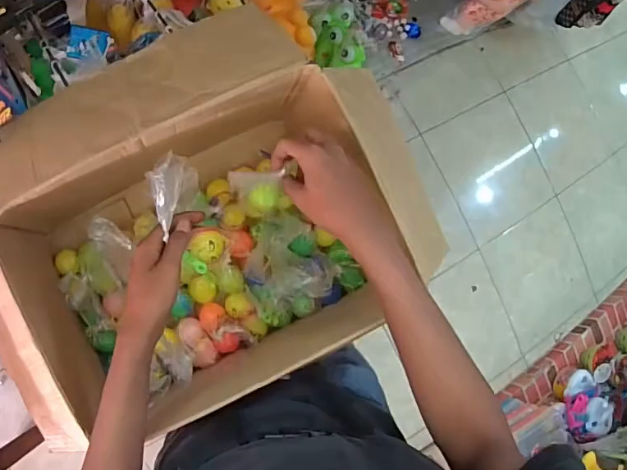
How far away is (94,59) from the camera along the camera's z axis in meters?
0.652

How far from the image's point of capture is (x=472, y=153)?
1580 mm

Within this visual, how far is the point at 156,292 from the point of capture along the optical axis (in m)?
0.459

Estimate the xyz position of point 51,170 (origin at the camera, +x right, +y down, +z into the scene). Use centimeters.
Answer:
(-26.9, -7.3, 47.3)

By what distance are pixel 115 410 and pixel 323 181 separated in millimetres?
289

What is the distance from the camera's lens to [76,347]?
0.566m

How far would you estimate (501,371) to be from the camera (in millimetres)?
1572

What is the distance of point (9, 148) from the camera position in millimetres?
479

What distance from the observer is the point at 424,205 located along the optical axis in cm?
62.4

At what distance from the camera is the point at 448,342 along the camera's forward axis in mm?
434

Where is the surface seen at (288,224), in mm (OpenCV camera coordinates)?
(-33, -13, 676)

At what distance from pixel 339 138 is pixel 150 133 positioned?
0.206 m

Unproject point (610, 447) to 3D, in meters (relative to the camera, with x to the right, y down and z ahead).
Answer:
(0.762, 0.492, 1.017)

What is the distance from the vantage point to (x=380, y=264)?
1.481 ft
